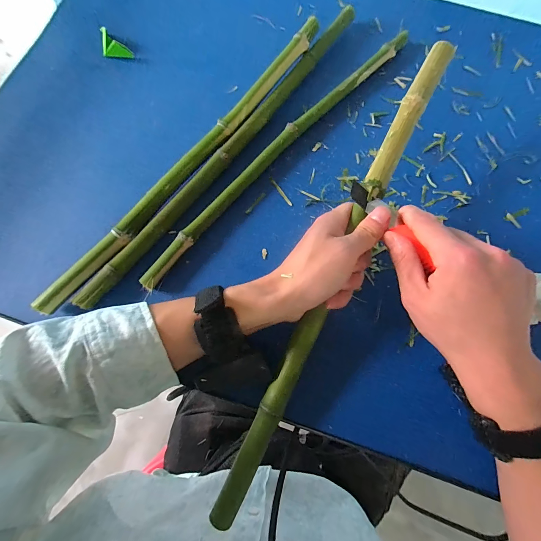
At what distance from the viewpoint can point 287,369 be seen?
268mm

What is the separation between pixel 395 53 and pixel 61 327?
509mm

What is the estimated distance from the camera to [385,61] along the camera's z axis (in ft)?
1.28

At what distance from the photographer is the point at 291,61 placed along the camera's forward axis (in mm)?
368

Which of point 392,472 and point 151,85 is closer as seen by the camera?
point 151,85

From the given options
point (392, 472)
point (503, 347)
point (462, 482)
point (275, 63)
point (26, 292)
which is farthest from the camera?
point (392, 472)

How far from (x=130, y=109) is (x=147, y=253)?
0.684ft

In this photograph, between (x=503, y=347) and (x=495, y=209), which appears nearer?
(x=503, y=347)

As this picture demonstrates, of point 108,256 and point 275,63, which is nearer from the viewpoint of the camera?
point 108,256

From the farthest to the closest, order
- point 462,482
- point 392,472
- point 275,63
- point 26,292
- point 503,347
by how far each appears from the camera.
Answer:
point 392,472 > point 275,63 > point 26,292 > point 462,482 > point 503,347

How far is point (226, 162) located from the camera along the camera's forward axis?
343 mm

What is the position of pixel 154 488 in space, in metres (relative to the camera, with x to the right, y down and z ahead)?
(-0.144, 0.273, 0.358)

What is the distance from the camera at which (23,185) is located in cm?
35.6

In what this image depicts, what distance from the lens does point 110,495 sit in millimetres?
315

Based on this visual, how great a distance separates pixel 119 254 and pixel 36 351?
12.0 cm

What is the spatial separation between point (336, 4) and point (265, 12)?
0.10m

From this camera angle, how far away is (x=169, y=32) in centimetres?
41.3

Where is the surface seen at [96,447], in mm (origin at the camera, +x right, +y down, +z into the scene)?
(-165, 168, 274)

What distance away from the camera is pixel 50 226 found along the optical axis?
13.94 inches

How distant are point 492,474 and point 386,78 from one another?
464 mm

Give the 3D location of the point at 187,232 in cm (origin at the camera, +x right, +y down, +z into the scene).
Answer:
(-9.1, -4.2, 31.9)

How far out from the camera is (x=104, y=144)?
0.37 m

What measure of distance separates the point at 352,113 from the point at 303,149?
88 millimetres
